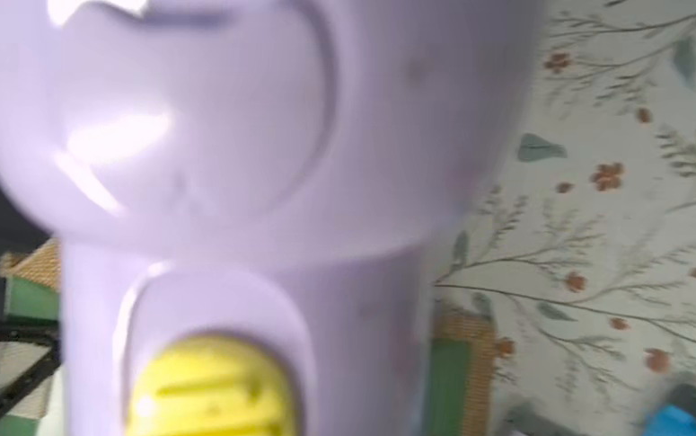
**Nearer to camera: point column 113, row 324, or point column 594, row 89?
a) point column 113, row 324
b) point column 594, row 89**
a

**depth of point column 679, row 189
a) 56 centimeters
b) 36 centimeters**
b

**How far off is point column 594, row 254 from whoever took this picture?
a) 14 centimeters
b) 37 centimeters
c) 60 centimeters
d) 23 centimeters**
b

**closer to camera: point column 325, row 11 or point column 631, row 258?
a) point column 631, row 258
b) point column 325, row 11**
b

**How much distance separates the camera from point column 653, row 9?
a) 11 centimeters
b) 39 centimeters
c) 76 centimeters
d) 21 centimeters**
b

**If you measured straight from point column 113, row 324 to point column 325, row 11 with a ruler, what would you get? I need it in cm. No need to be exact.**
3 centimeters

